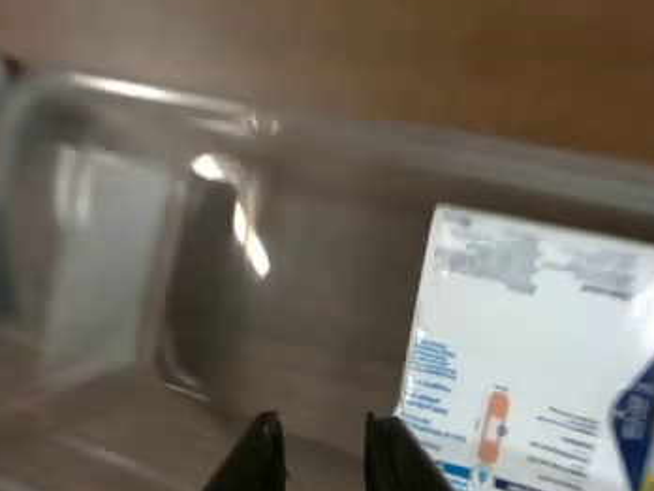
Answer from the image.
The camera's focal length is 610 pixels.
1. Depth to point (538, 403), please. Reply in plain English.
Relative to the camera, point (538, 403) sits at a depth of 8.0 in.
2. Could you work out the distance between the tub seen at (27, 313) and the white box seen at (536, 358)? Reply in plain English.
The vector from the tub seen at (27, 313) to the white box seen at (536, 358) has a length of 9.6 in.
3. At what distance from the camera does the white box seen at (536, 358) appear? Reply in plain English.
The white box seen at (536, 358) is at a depth of 8.1 in.
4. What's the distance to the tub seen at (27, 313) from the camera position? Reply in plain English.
The tub seen at (27, 313) is at a depth of 12.2 in.
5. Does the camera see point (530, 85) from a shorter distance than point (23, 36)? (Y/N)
Y
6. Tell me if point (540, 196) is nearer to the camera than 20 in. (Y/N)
Y
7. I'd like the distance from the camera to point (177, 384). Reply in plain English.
The camera is separated from point (177, 384) by 11.3 in.
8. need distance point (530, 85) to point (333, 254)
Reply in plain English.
Measured in 3D, the distance from point (530, 85) to point (333, 254) is 4.3 in.
